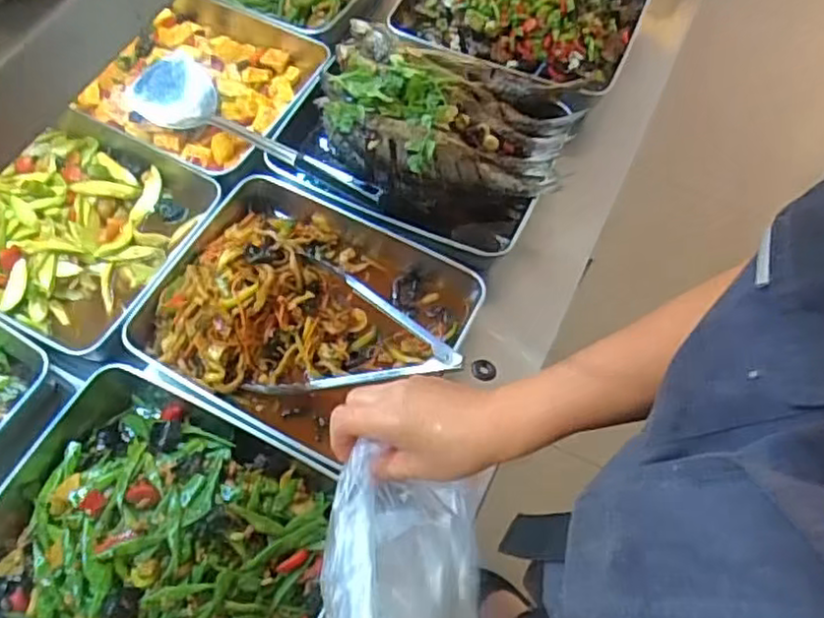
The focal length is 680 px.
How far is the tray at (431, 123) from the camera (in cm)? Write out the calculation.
Edges: (316, 86), (554, 183)
Actual size ≈ 29.4 cm
Size in pixels = √((554 - 316)² + (183 - 86)²) = 257 px
Depth = focal length × actual size / size in pixels = 680 × 29.4 / 257 = 77.8 cm
